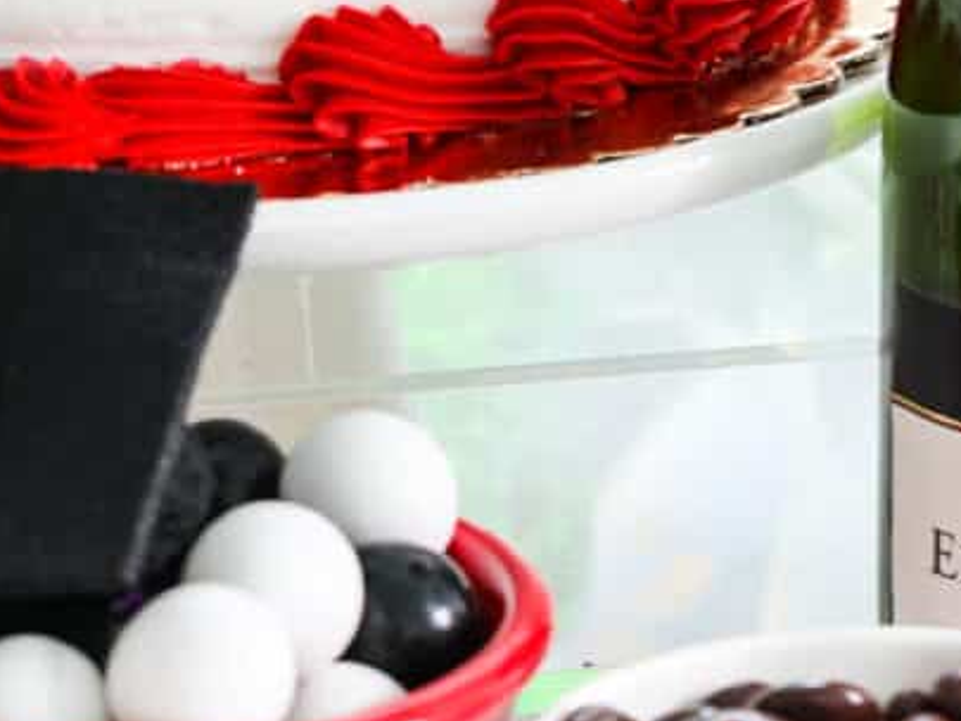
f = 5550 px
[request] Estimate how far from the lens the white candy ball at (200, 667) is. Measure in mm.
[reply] 715 millimeters
